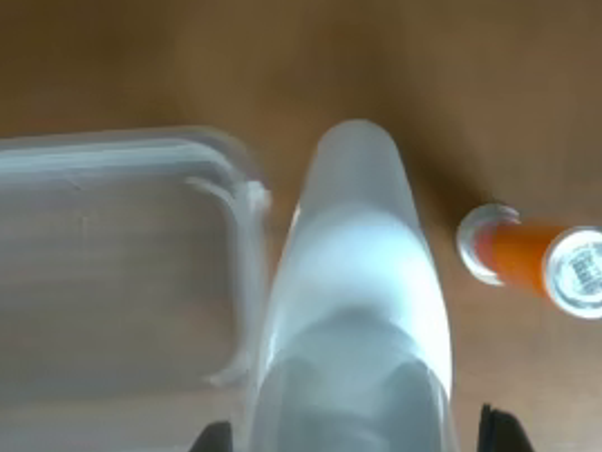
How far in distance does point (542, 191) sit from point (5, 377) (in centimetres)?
28.8

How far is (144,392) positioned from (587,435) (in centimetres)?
22.4

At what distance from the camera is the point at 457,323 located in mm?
364

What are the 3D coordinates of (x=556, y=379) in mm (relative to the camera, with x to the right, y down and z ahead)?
(127, 76, 362)

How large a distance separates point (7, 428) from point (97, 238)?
0.11 m

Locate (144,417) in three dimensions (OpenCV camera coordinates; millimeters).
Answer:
(-79, 97, 375)

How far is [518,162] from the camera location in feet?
1.18

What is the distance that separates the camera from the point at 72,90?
36.8 centimetres

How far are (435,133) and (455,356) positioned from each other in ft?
0.37

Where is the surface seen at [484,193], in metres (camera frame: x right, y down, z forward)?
(0.091, -0.016, 0.360)

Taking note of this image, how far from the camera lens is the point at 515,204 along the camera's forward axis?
359 mm

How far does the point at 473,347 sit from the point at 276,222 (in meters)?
0.12

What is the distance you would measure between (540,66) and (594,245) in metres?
0.16

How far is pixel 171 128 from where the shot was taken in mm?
366

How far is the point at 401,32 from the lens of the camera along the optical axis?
1.175ft

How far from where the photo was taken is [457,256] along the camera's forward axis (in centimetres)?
36.2

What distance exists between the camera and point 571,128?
1.168 feet

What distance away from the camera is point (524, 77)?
35.6 cm
